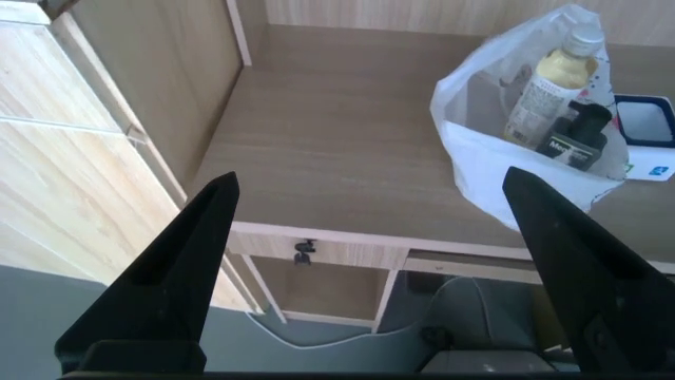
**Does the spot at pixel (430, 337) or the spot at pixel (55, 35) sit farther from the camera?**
spot at pixel (430, 337)

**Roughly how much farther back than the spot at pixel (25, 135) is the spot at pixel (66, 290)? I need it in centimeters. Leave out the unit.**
72.1

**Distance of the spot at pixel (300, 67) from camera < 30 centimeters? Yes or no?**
No.

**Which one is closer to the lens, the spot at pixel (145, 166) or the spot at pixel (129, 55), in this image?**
spot at pixel (129, 55)

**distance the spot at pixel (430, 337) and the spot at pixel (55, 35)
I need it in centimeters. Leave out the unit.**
108.2

